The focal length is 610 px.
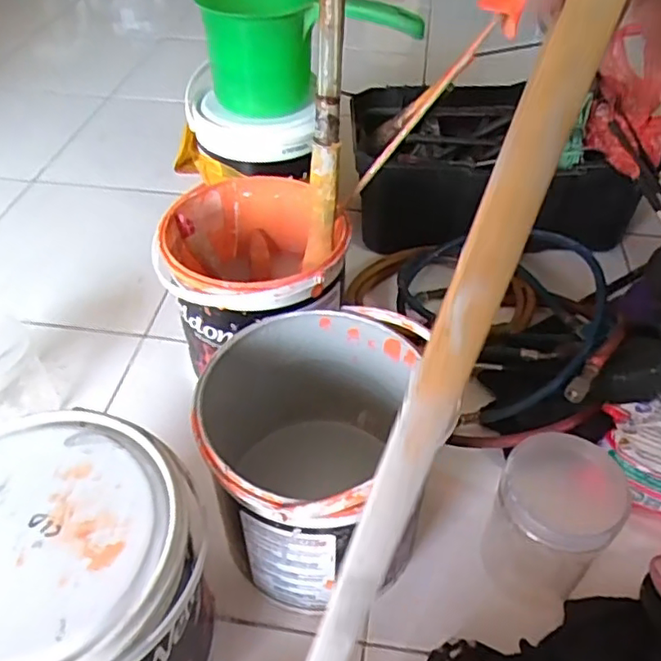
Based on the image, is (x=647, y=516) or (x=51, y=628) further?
(x=647, y=516)

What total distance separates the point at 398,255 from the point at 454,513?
1.177ft

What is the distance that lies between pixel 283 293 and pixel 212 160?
298 mm

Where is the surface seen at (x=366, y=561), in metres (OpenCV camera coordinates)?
(0.014, 0.092, 0.243)

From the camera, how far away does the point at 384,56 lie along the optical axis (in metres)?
1.122

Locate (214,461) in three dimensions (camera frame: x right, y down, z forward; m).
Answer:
(-0.076, 0.087, 0.405)

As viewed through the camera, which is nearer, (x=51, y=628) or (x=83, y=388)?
(x=51, y=628)

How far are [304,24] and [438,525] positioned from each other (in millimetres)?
513

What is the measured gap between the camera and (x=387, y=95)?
2.778 ft

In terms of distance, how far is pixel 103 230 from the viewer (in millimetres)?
942

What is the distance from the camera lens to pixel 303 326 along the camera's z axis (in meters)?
0.511

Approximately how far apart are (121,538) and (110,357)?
0.379m

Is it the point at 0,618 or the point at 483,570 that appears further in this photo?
the point at 483,570

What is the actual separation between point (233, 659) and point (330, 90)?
1.499ft

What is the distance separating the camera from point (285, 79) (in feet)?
2.255

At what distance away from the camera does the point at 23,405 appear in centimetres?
65.0

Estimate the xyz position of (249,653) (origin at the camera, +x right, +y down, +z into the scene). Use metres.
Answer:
(-0.065, 0.257, 0.488)

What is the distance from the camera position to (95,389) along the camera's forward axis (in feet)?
2.209

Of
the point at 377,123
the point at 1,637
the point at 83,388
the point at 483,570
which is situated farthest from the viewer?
the point at 377,123

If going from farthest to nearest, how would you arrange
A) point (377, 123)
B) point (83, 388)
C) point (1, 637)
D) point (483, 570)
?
point (377, 123)
point (83, 388)
point (483, 570)
point (1, 637)

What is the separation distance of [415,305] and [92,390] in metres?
0.377

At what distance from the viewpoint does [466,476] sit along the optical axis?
1.944 feet

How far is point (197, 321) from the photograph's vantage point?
0.585m
